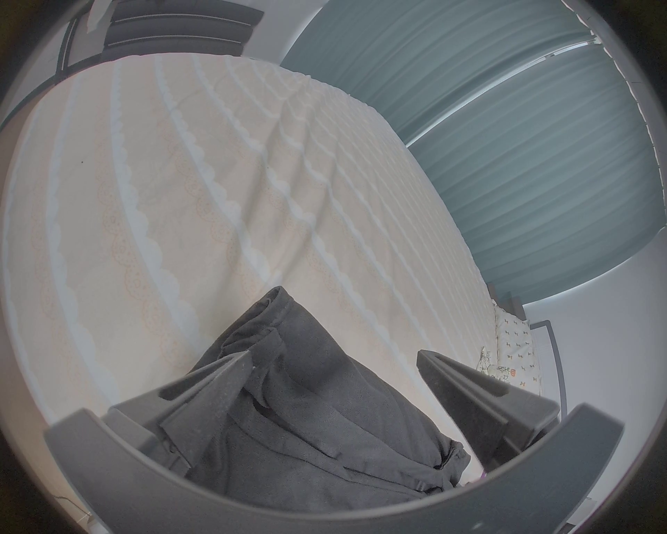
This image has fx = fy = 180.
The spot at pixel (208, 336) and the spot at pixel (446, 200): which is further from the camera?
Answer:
I think the spot at pixel (446, 200).
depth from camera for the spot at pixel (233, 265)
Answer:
Roughly 13.8 centimeters.
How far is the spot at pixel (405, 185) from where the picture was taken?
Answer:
53.0 centimeters.
